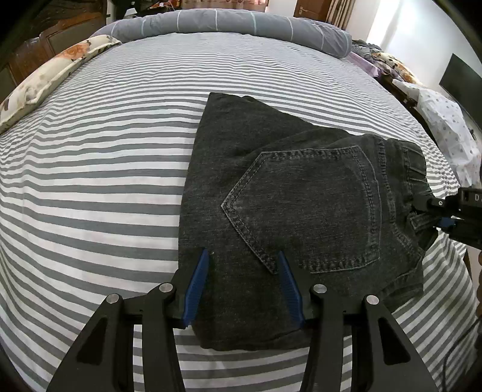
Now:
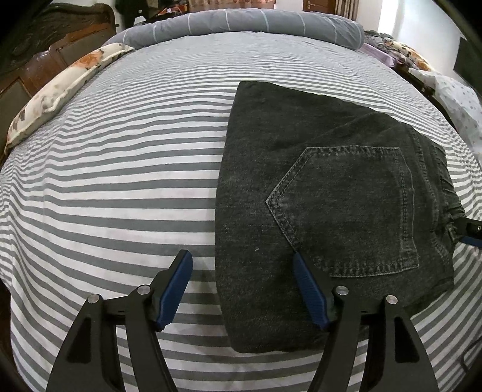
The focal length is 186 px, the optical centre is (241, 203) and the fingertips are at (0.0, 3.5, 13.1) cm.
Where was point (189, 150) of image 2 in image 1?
[163, 155]
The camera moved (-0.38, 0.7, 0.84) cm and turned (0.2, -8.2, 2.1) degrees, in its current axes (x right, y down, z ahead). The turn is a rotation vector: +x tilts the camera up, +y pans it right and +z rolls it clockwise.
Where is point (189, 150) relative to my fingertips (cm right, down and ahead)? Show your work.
Same point in image 1: (163, 155)
Lens distortion: small
With the camera's turn undone = (163, 155) rotated by (-0.2, 8.2, -2.1) degrees = (191, 160)
Parallax in y = 160 - 150 = 10 px
Pixels from centre = 160 - 203 = -43 px
Depth = (focal length * move down - pixels from centre * move ahead) / parallax = (186 * 0.7 - (-43) * 0.84) / 10 = (130.2 - (-36.12)) / 10 = 166.32 / 10 = 16.6 cm
Right of the camera ~ -5.0 cm
Down from the camera ~ -5.0 cm
Offset = (right, down, depth) - fingertips = (-5.0, -5.0, 16.6) - (0.0, 3.5, 13.1) = (-5.0, -8.5, 3.5) cm
Between the fingers? no
